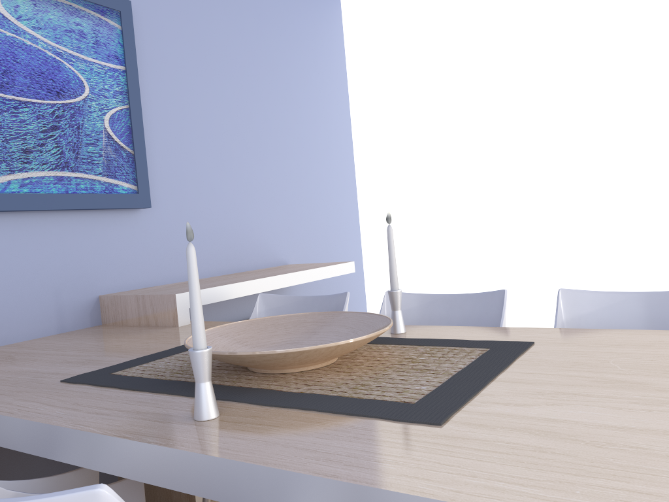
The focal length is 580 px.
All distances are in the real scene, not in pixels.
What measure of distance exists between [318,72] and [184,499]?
2746 millimetres

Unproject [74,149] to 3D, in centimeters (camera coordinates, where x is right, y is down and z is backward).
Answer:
(-101, -40, -226)

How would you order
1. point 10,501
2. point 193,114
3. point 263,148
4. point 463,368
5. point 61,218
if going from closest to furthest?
point 10,501 → point 463,368 → point 61,218 → point 193,114 → point 263,148

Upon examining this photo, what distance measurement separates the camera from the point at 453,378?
1.12 meters

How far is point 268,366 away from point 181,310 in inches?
40.4

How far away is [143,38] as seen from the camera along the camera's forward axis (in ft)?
8.72

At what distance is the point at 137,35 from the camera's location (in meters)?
2.63

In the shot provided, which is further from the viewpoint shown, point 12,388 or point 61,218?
point 61,218

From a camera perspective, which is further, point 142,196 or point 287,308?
point 142,196

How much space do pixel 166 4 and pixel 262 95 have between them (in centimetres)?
75

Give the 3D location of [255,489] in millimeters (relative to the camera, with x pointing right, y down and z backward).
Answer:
(-110, 330, -801)

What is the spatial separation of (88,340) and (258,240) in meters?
1.36

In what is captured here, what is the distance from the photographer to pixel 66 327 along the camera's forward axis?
2.27 metres

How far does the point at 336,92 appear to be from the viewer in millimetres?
4046

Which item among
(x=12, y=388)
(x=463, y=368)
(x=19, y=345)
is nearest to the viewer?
(x=463, y=368)

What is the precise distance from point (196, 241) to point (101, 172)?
2.08 feet

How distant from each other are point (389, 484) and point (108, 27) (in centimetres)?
234

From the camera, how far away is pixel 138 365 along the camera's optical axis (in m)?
1.51

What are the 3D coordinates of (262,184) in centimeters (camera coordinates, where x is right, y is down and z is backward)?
(-41, -38, -331)

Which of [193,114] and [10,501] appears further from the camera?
[193,114]

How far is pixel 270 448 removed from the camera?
33.6 inches

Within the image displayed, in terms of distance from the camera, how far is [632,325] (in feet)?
5.52

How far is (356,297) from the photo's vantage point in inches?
162
